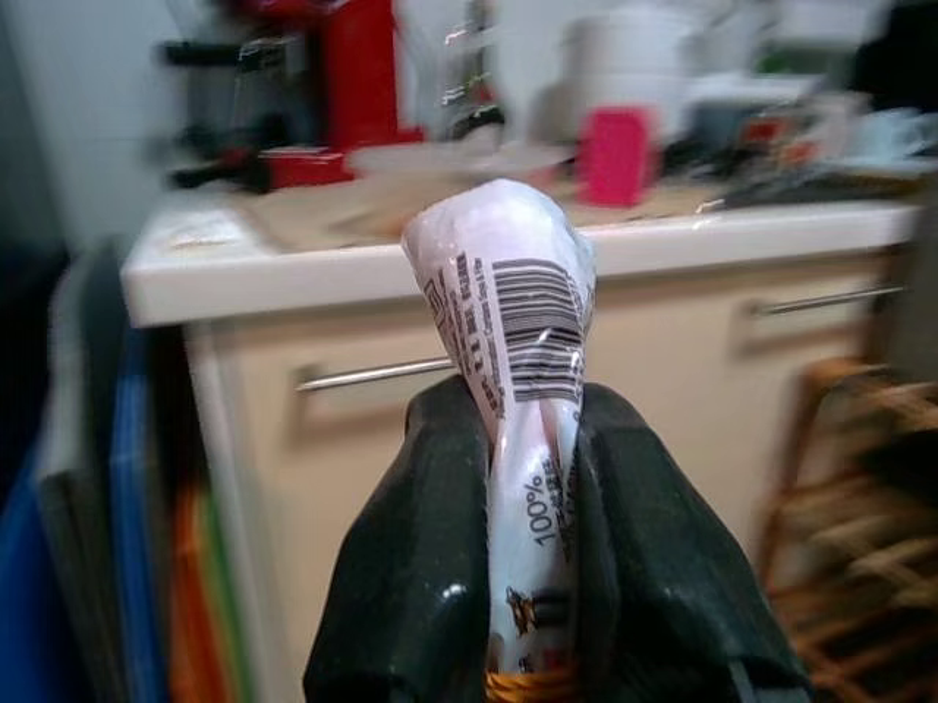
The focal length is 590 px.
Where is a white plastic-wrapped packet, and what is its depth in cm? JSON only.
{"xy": [503, 270], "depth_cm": 8.4}
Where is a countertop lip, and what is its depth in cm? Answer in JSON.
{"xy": [239, 277], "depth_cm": 38.4}
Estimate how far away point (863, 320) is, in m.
0.67
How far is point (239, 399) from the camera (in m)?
0.42
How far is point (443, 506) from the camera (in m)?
0.06
